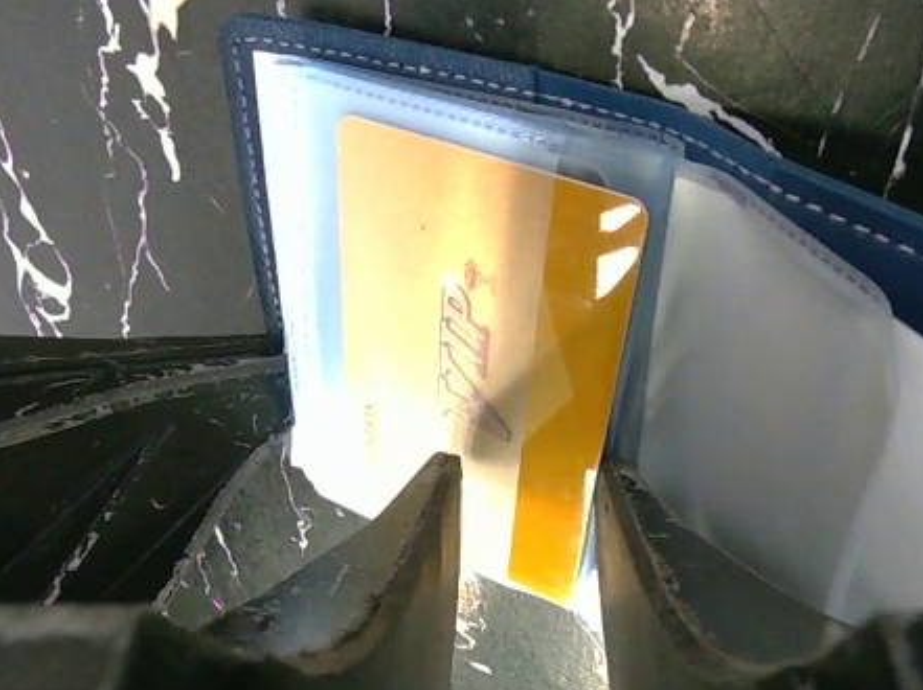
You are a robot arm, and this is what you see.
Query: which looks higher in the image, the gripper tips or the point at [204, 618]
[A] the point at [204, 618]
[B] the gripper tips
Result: B
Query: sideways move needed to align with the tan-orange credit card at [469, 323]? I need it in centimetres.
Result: 1.0 centimetres left
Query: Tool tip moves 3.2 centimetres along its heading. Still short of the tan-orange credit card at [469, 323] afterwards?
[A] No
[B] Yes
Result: A
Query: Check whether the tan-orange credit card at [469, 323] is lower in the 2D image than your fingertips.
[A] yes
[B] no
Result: B
